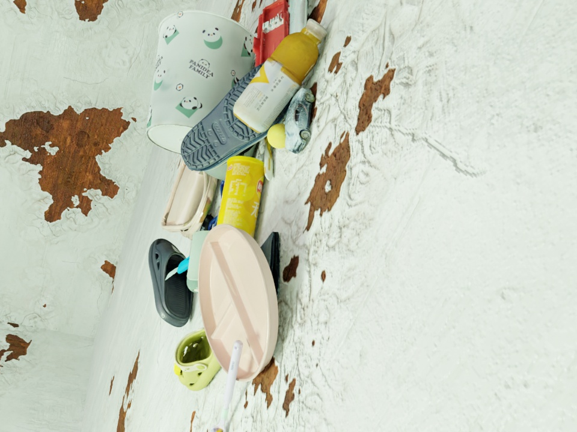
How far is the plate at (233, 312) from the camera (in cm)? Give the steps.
Edges: (225, 224), (250, 380)
Real size across the line of sight ≈ 23.2 cm
Size in pixels = √((250 − 225)² + (380 − 224)²) = 158 px
Focal length ≈ 550 px
Depth = focal length × real size ÷ size in pixels = 550 × 23.2 ÷ 158 = 80.8 cm
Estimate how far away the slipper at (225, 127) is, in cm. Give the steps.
Edges: (263, 66), (180, 150)
Real size across the line of sight ≈ 21.3 cm
Size in pixels = √((263 − 180)² + (150 − 66)²) = 118 px
Depth = focal length × real size ÷ size in pixels = 550 × 21.3 ÷ 118 = 99.3 cm
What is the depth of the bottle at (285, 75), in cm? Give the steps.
Edges: (319, 24), (245, 124)
Real size across the line of sight ≈ 19.8 cm
Size in pixels = √((319 − 245)² + (124 − 24)²) = 124 px
Depth = focal length × real size ÷ size in pixels = 550 × 19.8 ÷ 124 = 87.8 cm
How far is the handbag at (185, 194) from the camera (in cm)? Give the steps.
Edges: (199, 172), (178, 232)
Real size across the line of sight ≈ 14.7 cm
Size in pixels = √((199 − 178)² + (232 − 172)²) = 64 px
Depth = focal length × real size ÷ size in pixels = 550 × 14.7 ÷ 64 = 126.3 cm
